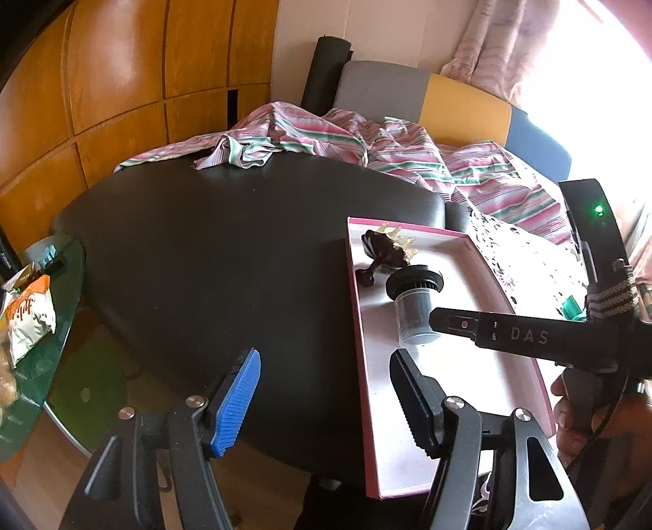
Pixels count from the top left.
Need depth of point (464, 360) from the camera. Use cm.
21.2 centimetres
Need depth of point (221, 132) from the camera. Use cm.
60.0 centimetres
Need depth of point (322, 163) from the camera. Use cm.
52.9 centimetres
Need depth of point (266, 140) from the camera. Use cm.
55.1 centimetres
